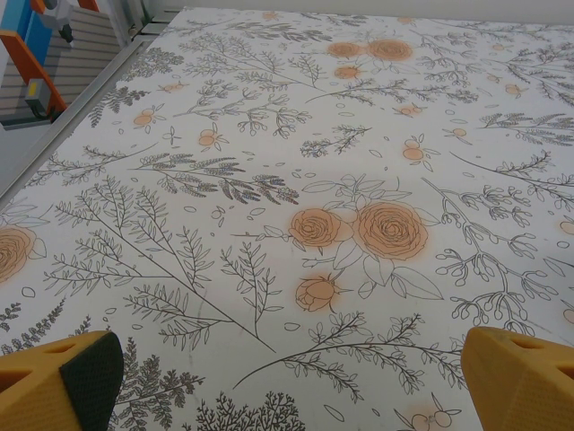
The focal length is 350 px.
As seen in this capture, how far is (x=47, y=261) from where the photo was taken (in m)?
0.188

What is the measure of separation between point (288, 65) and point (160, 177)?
157mm

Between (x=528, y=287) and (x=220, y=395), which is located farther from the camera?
(x=528, y=287)

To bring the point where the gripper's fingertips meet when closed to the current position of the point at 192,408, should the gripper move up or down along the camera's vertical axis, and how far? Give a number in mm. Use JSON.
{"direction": "down", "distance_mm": 43}

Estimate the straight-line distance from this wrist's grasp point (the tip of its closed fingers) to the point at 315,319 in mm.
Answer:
73

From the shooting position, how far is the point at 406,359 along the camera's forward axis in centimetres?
15.2

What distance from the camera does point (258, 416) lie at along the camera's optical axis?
0.140 metres

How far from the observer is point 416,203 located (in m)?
0.205

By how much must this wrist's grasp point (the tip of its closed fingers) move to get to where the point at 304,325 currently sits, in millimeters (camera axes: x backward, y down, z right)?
(-69, 16, 8)

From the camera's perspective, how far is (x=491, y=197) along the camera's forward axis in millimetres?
206

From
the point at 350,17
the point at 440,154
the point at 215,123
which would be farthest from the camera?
the point at 350,17

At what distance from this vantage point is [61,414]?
0.071 metres

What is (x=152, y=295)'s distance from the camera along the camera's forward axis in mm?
174

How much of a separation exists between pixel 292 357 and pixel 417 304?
0.064m

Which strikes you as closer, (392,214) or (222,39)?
(392,214)

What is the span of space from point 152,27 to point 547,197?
0.417m

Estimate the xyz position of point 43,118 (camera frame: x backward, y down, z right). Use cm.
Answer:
(-33.6, -9.4, -23.1)

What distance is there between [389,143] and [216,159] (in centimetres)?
11.7

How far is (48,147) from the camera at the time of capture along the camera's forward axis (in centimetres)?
26.1

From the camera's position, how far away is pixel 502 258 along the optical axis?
18.1 cm

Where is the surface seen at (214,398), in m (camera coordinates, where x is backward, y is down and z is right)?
(-0.145, 0.075, -0.028)

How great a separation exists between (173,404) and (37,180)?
6.90 inches

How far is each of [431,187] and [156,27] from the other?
14.12 inches

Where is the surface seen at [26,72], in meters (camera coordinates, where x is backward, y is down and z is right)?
(-0.313, -0.129, -0.230)

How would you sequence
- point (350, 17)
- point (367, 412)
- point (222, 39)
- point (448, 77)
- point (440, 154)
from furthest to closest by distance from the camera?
point (350, 17)
point (222, 39)
point (448, 77)
point (440, 154)
point (367, 412)

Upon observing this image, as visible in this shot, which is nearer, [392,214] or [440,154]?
[392,214]

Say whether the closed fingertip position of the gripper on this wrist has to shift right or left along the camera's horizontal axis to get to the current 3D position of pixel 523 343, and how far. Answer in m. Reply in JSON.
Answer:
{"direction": "right", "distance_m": 0.052}
